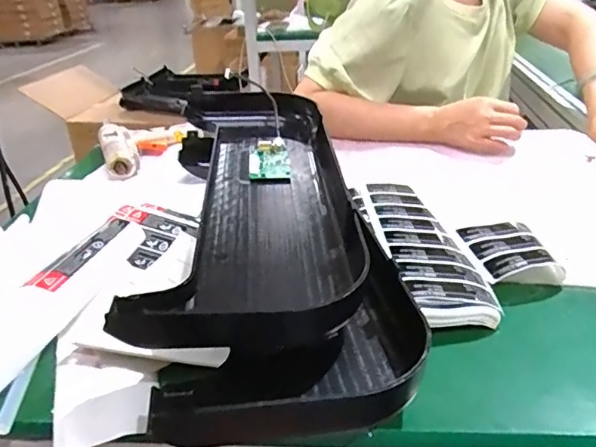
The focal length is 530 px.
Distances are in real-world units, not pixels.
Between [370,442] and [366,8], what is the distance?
655 millimetres

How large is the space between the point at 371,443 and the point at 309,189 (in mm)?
289

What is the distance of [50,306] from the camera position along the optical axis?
1.548ft

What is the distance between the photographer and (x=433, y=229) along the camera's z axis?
1.769 feet

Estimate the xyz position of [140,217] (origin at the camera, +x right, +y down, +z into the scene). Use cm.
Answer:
(-17.9, -0.7, 60.3)

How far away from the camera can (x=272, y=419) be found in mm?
317

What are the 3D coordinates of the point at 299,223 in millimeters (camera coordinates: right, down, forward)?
(2, 0, 520)

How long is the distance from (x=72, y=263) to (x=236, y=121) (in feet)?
1.206

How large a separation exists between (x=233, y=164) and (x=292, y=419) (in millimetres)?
420

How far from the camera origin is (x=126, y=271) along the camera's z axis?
1.762 feet

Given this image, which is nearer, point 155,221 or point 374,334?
point 374,334

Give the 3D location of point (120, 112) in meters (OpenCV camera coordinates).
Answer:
(-0.712, -0.444, 2.121)

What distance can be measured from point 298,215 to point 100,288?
8.00 inches

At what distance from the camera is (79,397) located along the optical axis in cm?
39.8

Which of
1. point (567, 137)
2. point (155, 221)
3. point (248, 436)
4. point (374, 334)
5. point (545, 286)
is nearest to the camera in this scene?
point (248, 436)

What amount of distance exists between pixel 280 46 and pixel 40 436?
1775 millimetres

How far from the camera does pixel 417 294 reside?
1.437ft

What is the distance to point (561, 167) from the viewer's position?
689mm

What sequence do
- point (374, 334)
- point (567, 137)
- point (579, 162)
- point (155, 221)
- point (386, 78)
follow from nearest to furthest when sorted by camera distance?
point (374, 334)
point (155, 221)
point (579, 162)
point (567, 137)
point (386, 78)

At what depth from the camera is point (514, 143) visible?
30.03 inches

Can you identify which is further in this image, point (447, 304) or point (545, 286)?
point (545, 286)

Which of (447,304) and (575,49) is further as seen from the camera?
(575,49)

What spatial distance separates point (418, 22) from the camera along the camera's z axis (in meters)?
0.812
